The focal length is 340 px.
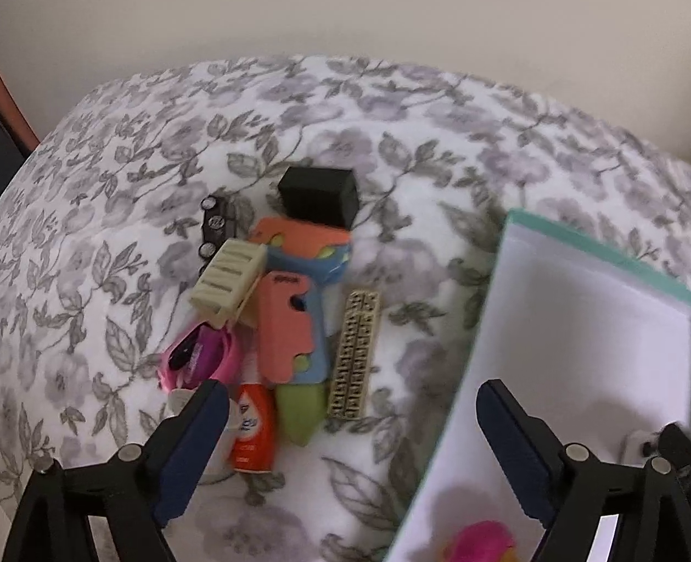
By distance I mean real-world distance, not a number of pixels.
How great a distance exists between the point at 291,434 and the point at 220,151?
10.98 inches

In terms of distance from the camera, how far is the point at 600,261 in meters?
0.202

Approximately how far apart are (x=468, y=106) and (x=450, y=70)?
90 millimetres

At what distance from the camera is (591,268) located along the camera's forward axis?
0.687 feet

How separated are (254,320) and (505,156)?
0.258 m

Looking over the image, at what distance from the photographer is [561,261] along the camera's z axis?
0.713 ft

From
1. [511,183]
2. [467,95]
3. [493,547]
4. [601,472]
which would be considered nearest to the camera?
[601,472]

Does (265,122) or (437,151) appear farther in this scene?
(265,122)

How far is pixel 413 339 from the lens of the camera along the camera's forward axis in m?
0.208

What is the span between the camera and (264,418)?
0.582ft

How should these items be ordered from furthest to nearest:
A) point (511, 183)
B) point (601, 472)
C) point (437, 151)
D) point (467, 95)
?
point (467, 95)
point (437, 151)
point (511, 183)
point (601, 472)

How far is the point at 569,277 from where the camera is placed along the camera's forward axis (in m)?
0.211

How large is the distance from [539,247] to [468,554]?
20.9 centimetres

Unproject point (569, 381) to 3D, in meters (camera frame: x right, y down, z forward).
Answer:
(0.147, 0.065, 0.178)

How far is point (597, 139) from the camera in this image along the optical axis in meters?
0.283

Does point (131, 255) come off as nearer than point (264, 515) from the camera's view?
No

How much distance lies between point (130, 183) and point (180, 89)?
0.679ft

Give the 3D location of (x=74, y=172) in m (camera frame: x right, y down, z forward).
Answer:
(-0.399, -0.164, 0.360)

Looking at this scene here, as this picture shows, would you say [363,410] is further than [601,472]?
Yes

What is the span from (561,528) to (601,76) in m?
0.469

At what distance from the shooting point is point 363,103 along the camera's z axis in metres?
0.328

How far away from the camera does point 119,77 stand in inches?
20.87

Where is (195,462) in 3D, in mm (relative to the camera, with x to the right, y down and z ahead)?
(-44, 52, 80)
